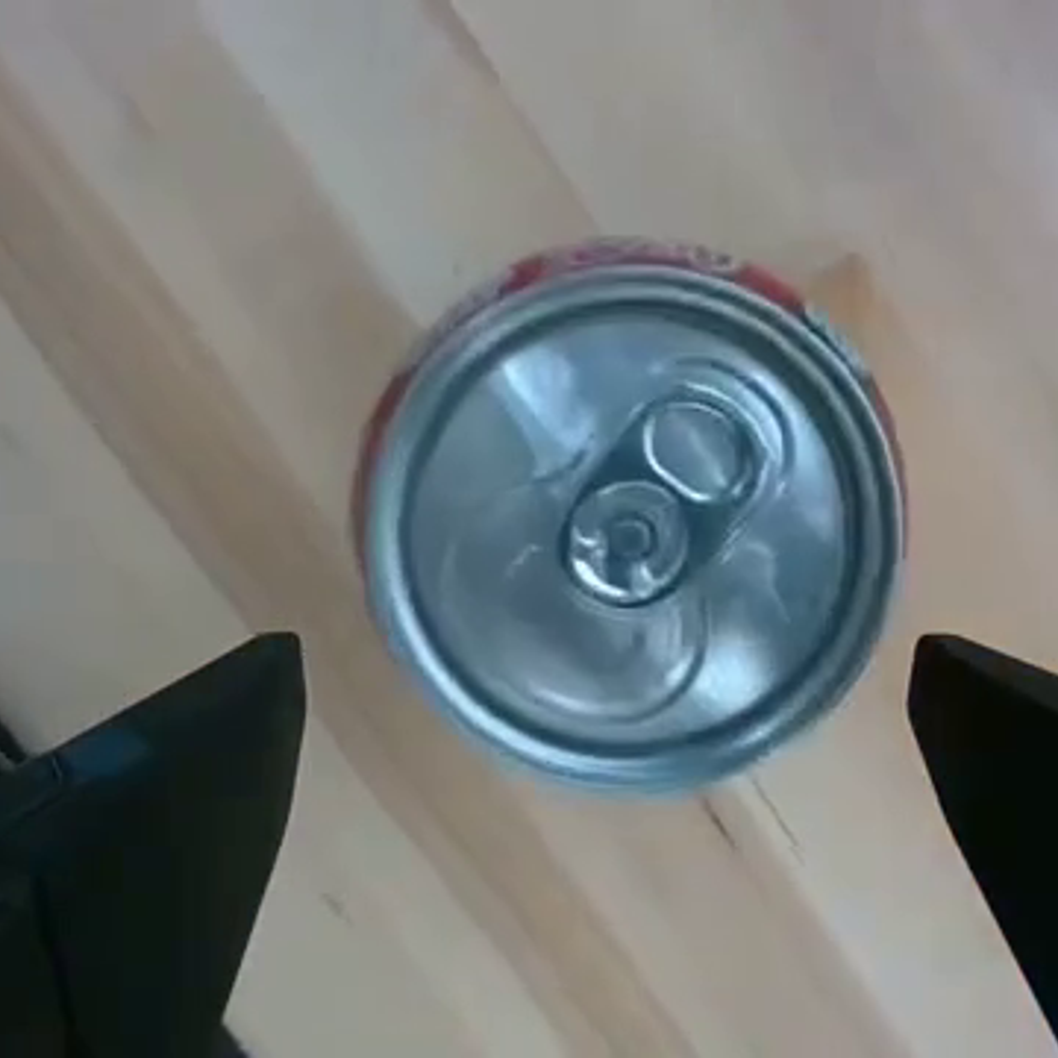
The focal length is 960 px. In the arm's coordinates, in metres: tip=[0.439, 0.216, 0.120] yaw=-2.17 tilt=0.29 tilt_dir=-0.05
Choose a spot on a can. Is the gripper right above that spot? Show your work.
Can: pixel (627, 498)
Going straight down, the gripper lands at: (634, 681)
Gap right in the image ≈ 0.000 m
Gap up in the image ≈ 0.022 m
Image right, in the arm's axes = (cos(yaw), sin(yaw)) = (cos(-2.17), sin(-2.17)) = (-0.564, -0.826)
Image up, in the arm's axes = (-sin(yaw), cos(yaw)) = (0.826, -0.564)
Move = gap right · image right + gap up · image up = 0.000 · (-0.564, -0.826) + 0.022 · (0.826, -0.564) = (0.018, -0.012) m
Goal = tip + move = (0.439, 0.216) + (0.018, -0.012) = (0.457, 0.204) m
Distance to move = √(0.018² + (-0.012)²) = 0.022 m
Lined up (within 0.02 m)? 0.022 ≥ 0.02, so no
